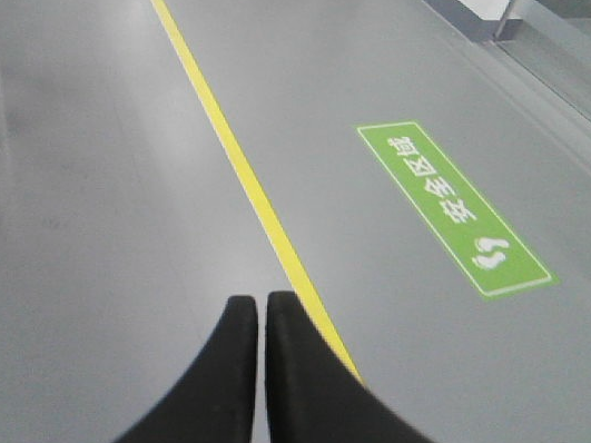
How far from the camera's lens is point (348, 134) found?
6.310ft

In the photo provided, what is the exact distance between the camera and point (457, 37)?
2.717 m

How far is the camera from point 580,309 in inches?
62.30

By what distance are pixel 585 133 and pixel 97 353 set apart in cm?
207.7

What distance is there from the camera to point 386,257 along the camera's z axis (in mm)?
1548

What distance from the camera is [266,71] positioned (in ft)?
6.872

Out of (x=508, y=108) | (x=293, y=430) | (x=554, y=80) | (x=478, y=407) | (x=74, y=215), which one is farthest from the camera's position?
(x=554, y=80)

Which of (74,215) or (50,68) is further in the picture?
(50,68)

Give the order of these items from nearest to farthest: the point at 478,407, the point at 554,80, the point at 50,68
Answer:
the point at 478,407 < the point at 50,68 < the point at 554,80

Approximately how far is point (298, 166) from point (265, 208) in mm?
240

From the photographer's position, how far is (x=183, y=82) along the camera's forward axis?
192.5 cm

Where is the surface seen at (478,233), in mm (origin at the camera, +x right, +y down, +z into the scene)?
(550, 34, 1709)

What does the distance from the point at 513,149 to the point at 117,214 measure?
1.463 meters

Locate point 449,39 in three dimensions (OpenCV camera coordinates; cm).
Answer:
(73.9, -88.1, 267.0)

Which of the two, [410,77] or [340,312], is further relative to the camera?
[410,77]

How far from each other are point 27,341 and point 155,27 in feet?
4.763

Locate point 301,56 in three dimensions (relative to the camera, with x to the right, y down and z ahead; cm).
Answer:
(2.3, -68.4, 224.1)

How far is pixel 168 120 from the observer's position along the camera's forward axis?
1.756 m

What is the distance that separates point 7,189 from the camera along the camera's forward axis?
1406 mm

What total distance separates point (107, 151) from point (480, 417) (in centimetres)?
119.7

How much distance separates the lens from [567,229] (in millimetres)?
1824

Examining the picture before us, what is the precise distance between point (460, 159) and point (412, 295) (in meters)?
0.702
